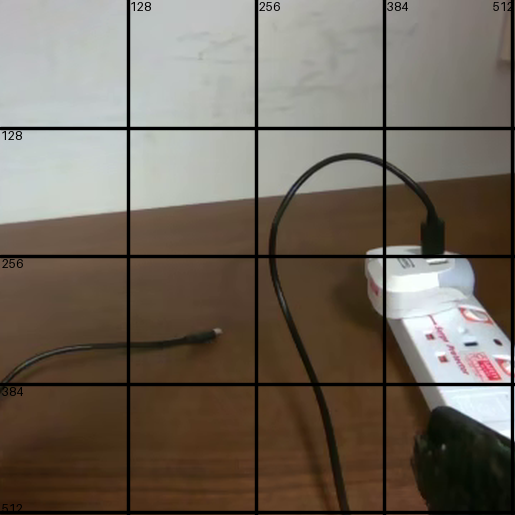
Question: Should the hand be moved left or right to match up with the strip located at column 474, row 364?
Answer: right

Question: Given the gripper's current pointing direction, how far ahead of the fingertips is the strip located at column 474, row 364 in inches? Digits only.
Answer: 6.5

